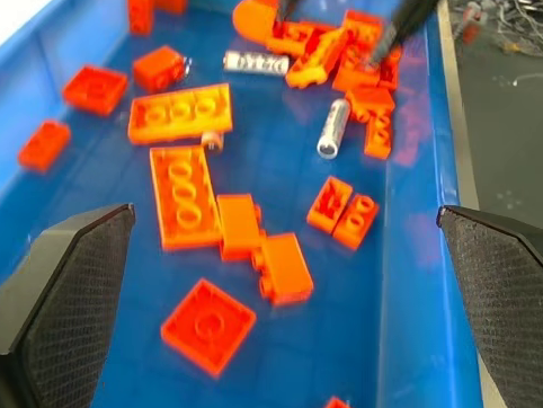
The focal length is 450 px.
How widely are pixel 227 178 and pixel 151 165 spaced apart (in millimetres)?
44

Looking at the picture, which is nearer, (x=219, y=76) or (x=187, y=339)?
(x=187, y=339)

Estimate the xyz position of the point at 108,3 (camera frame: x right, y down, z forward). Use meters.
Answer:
(-0.109, -0.134, 0.284)

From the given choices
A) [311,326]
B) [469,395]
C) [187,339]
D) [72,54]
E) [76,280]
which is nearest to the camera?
[76,280]

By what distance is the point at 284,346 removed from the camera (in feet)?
0.675

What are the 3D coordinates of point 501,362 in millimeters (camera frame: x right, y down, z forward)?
(41, 28, 82)

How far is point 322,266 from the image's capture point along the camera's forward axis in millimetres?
233

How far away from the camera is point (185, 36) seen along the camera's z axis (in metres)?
0.332

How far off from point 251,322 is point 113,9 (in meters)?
0.231

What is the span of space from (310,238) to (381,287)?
0.144 feet

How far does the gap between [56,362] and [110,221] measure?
3.2cm

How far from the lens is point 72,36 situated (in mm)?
252

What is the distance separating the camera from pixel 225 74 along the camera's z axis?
0.314 m

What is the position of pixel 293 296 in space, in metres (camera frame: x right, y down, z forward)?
(0.010, 0.043, 0.212)

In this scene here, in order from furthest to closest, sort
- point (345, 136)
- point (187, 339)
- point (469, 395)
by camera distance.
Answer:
point (345, 136)
point (187, 339)
point (469, 395)

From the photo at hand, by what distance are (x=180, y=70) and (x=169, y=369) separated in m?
0.193

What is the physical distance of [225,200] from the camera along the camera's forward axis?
23.2 cm

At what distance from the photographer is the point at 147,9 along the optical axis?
0.313 m

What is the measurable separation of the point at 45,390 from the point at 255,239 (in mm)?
162

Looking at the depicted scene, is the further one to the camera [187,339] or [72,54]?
[72,54]

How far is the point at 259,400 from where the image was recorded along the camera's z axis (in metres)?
0.190

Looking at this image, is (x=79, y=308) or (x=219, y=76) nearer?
(x=79, y=308)

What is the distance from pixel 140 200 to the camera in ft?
0.778
